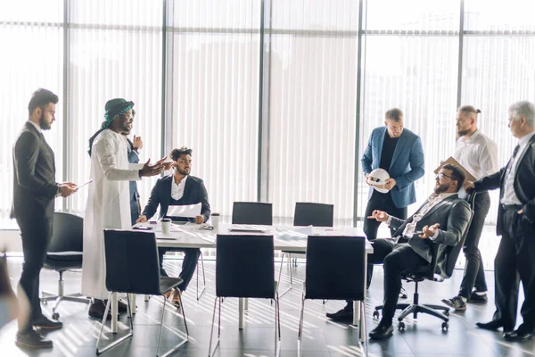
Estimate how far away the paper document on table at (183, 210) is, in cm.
563.3
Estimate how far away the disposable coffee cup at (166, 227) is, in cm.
472.7
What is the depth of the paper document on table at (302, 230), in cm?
514.1
